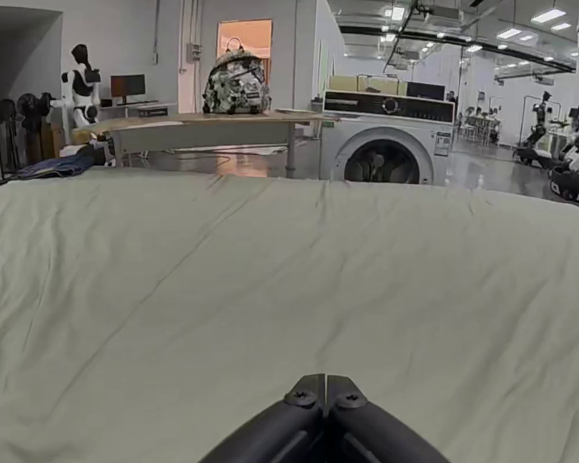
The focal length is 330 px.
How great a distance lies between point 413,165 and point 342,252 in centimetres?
108.1

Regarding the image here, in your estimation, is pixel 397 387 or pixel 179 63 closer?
pixel 397 387

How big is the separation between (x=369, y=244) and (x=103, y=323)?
16.42 inches

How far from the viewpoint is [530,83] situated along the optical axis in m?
5.374

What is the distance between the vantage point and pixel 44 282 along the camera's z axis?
1.349 feet

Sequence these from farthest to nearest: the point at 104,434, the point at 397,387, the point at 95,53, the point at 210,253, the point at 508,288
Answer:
the point at 95,53, the point at 210,253, the point at 508,288, the point at 397,387, the point at 104,434

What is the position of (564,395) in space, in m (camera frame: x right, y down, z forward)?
(0.266, 0.164, 0.222)

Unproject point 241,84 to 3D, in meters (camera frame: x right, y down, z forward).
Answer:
(-0.204, -0.594, 1.263)

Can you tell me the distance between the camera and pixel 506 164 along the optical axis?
5166mm

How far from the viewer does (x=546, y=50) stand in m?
5.406

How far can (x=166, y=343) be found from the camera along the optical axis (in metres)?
0.330

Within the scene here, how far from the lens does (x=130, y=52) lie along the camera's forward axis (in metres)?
5.079

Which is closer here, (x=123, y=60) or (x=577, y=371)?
(x=577, y=371)

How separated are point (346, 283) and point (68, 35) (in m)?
5.676

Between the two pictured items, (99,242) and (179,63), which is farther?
(179,63)

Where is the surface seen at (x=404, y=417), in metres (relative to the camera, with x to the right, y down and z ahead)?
(0.095, 0.159, 0.243)

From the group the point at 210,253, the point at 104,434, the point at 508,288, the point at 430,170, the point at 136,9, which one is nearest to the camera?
the point at 104,434

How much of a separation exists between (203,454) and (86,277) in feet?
1.101

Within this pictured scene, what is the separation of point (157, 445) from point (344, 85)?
7806mm

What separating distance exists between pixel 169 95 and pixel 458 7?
689.5 cm

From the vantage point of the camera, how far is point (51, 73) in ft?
12.614

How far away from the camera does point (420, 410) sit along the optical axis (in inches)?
9.71

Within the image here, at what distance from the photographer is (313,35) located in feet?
18.302
